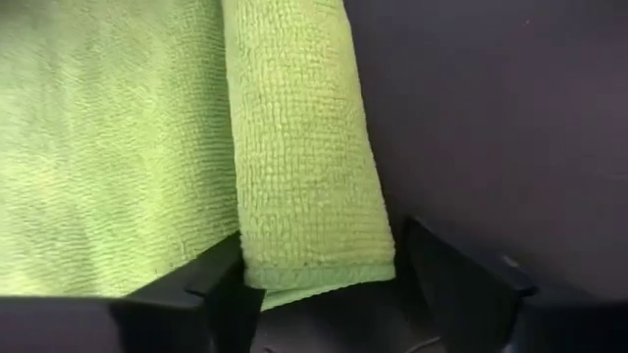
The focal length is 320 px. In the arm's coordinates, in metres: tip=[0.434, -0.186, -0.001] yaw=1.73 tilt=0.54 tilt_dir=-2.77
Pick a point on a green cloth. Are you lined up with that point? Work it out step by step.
Green cloth: at (160, 157)
Spot straight below the gripper: (346, 234)
Gap right in the picture ≈ -0.071 m
Gap up in the picture ≈ 0.030 m
Picture right, in the arm's axes = (cos(yaw), sin(yaw)) = (cos(1.73), sin(1.73)) = (-0.159, 0.987)
Picture up, in the arm's axes = (-sin(yaw), cos(yaw)) = (-0.987, -0.159)
Move = gap right × picture right + gap up × picture up = -0.071 × (-0.159, 0.987) + 0.030 × (-0.987, -0.159) = (-0.018, -0.075) m
Goal = tip + move = (0.434, -0.186) + (-0.018, -0.075) = (0.416, -0.261) m
Distance to move = √((-0.018)² + (-0.075)²) = 0.077 m
Lined up (within 0.02 m)? 0.077 ≥ 0.02, so no
